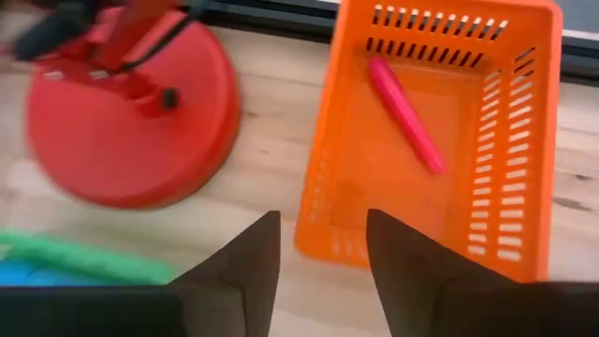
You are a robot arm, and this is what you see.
- Along the gripper's pointing direction, how far is the fingertip plane from the orange slotted plastic bin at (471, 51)?
- 11.2cm.
- How far is it from the fingertips to the pink marker at (387, 85)?
- 13.3cm.
- The orange slotted plastic bin left of the gripper? Answer yes or no.
- No.
